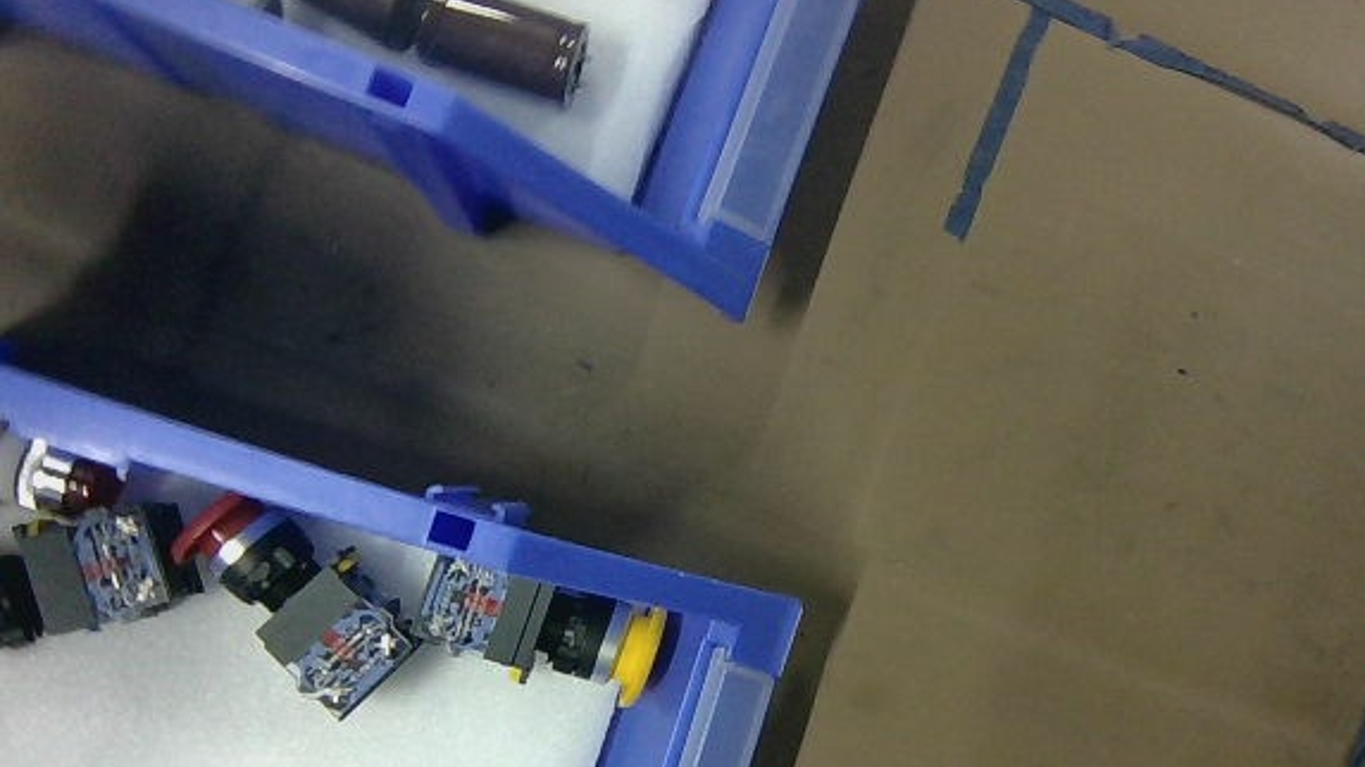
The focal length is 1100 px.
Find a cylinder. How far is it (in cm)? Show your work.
Location: (494, 36)
Endpoints: (422, 15), (582, 64)
Size in the image = sqrt((582 - 422)^2 + (64 - 15)^2) = 167 px
Actual size: about 5.4 cm
Depth = focal length * actual size / size in the image = 1100 * 5.4 / 167 = 35.6 cm
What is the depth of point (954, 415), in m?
0.437
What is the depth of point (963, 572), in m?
0.437
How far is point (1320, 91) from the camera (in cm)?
45.8
